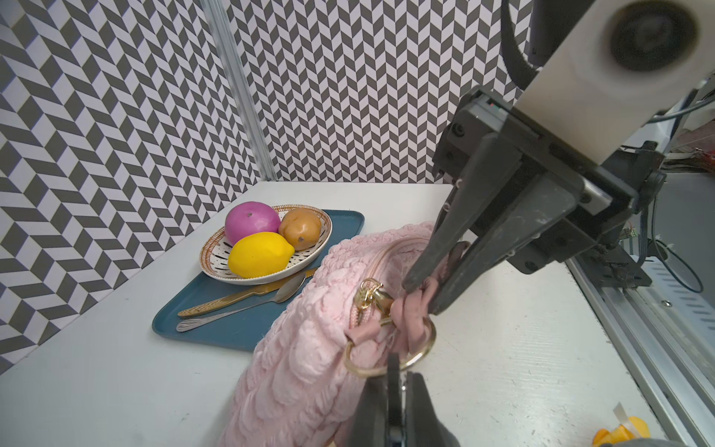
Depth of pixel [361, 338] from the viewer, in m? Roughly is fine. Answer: Roughly 0.12 m from the viewpoint.
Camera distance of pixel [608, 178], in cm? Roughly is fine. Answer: Estimated at 13 cm.
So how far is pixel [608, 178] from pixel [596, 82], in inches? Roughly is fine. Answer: 2 in or so.
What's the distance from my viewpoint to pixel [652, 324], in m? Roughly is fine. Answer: 0.28 m, roughly.
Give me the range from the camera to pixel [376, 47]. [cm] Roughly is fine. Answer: 54 cm.
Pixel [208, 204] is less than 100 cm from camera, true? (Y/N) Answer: Y
